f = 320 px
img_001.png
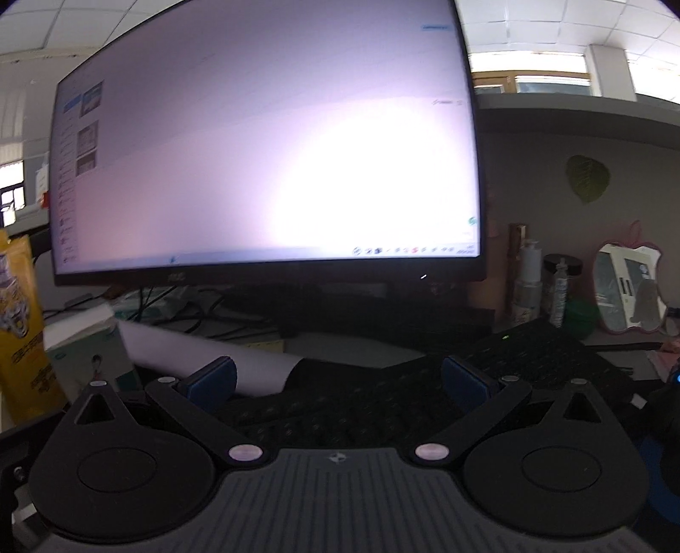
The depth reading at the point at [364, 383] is 9.2 inches.
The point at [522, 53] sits 73.0 inches from the camera.
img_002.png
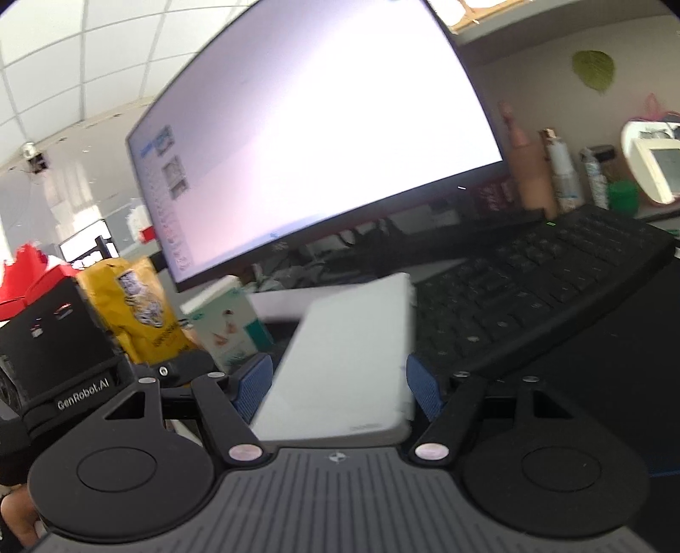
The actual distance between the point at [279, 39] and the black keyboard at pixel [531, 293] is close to 15.7 inches.
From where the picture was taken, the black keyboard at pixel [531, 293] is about 8.1 inches away.
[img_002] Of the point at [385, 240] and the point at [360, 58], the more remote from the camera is the point at [385, 240].
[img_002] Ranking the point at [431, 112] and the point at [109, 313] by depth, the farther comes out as the point at [109, 313].
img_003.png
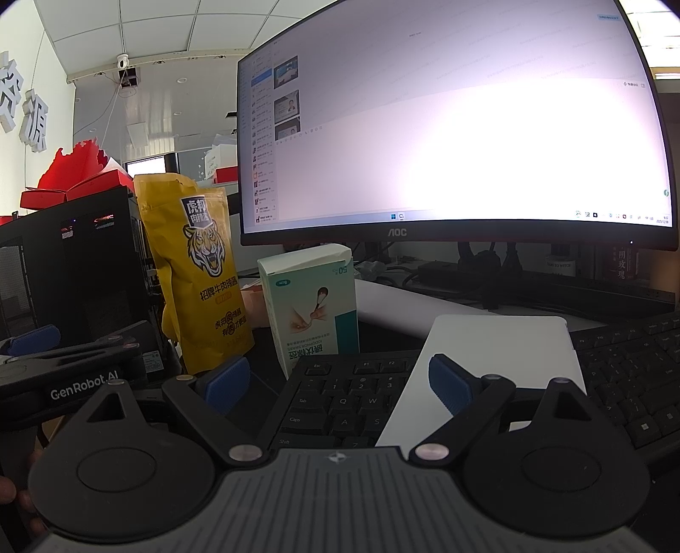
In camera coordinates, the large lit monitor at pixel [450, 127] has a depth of 10.8 inches.
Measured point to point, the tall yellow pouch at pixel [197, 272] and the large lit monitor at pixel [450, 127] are 11.6 inches apart.
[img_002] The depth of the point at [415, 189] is 12.4 inches.
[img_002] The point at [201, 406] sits 2.9 inches from the camera.
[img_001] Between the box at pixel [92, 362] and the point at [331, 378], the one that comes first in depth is the box at pixel [92, 362].
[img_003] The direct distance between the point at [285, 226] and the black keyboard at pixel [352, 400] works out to 12.3 inches.
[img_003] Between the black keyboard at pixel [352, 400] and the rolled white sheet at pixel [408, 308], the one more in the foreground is the black keyboard.
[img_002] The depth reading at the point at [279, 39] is 12.0 inches.
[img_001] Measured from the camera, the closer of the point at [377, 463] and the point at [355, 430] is the point at [377, 463].
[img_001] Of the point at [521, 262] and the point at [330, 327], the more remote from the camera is the point at [330, 327].
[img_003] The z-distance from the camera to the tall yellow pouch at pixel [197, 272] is 11.9 inches.
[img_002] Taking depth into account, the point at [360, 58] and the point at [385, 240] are 11.4 inches apart.
